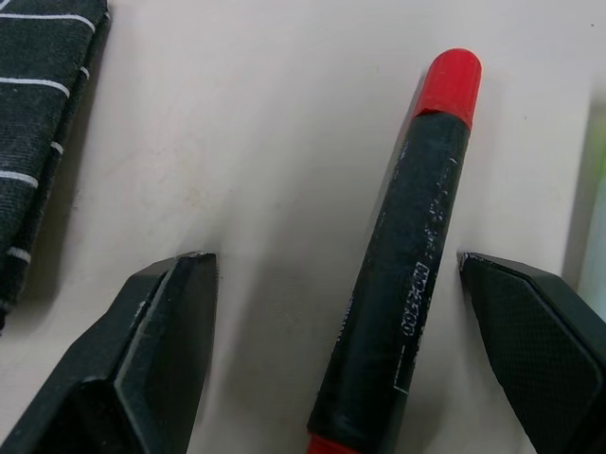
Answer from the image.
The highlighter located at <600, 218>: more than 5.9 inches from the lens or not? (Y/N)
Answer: N
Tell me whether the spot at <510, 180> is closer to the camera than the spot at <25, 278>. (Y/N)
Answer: N
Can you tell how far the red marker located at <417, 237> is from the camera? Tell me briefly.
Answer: The depth of the red marker located at <417, 237> is 3 inches.
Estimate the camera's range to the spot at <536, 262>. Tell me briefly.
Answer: The spot at <536, 262> has a depth from the camera of 4 inches.
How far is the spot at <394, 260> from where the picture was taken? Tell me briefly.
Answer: Relative to the camera, the spot at <394, 260> sits at a depth of 3 inches.
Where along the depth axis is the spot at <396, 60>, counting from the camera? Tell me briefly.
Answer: The camera sees the spot at <396, 60> at a depth of 5 inches.
